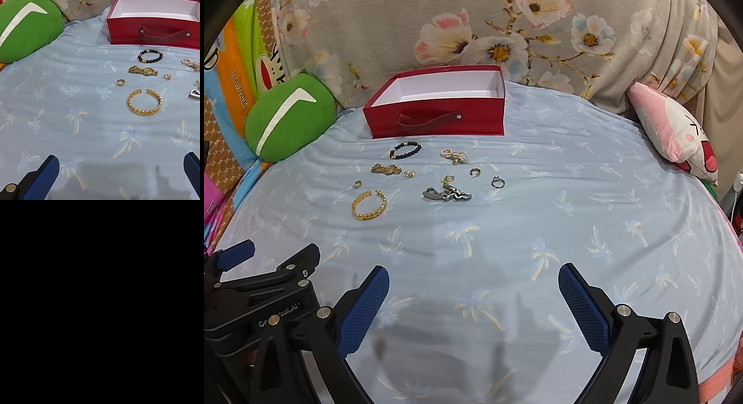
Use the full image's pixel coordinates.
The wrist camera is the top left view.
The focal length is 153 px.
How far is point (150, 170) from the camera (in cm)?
19.3
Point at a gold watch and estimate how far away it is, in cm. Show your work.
Location: (143, 71)
Edges: (129, 69), (157, 73)
Size in the image = √((157 − 129)² + (73 − 69)²) = 28 px
Actual size ≈ 6.4 cm
Depth = focal length × actual size / size in the image = 153 × 6.4 / 28 = 35.0 cm
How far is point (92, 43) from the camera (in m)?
0.450
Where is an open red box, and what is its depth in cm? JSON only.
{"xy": [163, 34], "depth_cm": 38.0}
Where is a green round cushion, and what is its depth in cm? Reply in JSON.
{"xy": [21, 27], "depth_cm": 42.2}
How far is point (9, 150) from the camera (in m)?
0.227
